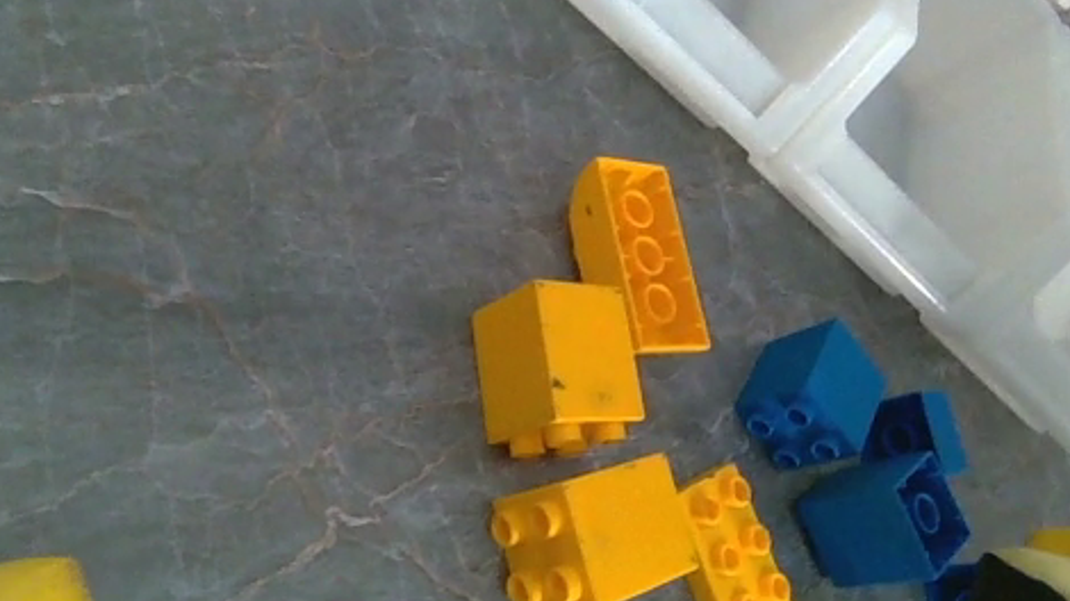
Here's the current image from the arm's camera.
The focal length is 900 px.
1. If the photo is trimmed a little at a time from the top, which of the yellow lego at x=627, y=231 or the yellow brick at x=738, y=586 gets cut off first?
the yellow lego
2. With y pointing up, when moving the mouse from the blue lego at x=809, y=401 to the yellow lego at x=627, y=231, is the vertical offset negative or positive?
positive
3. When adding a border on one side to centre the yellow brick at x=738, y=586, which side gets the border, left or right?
right
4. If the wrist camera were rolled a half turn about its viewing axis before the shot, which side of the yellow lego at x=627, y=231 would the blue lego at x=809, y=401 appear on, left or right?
left
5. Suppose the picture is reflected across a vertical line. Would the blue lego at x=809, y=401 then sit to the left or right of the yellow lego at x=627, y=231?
left
